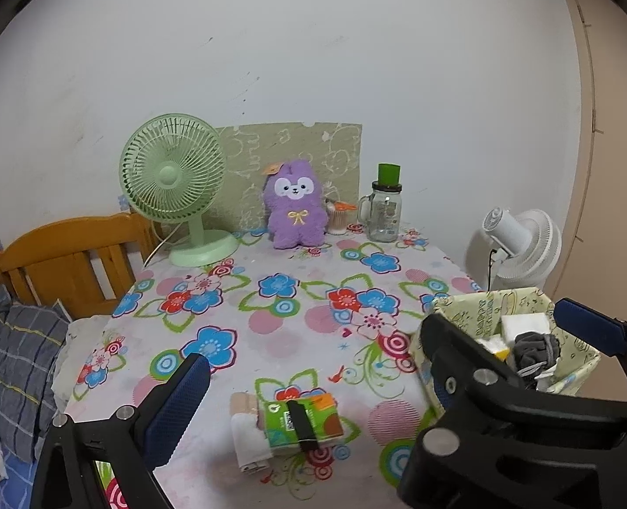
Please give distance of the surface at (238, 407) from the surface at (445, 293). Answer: 39.4 cm
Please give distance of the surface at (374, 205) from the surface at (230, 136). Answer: 40.1 cm
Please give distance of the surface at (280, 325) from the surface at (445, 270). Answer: 36.6 cm
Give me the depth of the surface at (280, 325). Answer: 38.9 cm
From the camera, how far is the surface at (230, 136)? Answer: 62.2 cm
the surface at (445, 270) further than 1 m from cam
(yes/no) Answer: no
